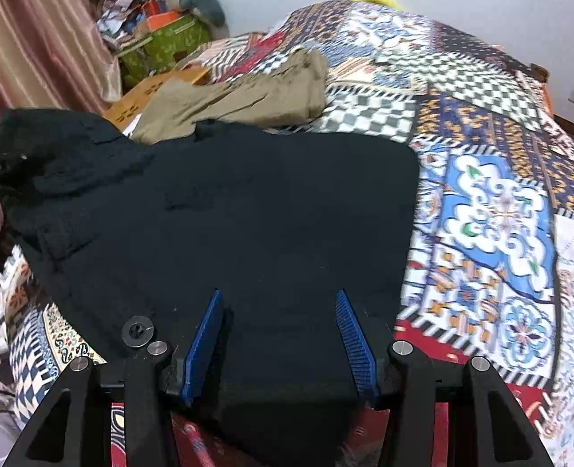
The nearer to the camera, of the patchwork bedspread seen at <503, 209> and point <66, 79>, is the patchwork bedspread seen at <503, 209>.
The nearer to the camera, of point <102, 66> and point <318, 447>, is point <318, 447>.
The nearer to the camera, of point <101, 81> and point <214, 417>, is point <214, 417>.
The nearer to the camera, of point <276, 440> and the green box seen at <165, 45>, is point <276, 440>.
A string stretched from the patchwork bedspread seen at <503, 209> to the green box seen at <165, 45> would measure 160.1 cm.
